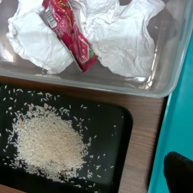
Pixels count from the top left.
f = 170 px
Forward distance along the gripper's axis, fingertips to the red wrapper at pixel (x=70, y=37)?
Answer: 209mm
what's the side-to-side gap from the fingers to the red wrapper at pixel (x=70, y=37)
Answer: 17mm left
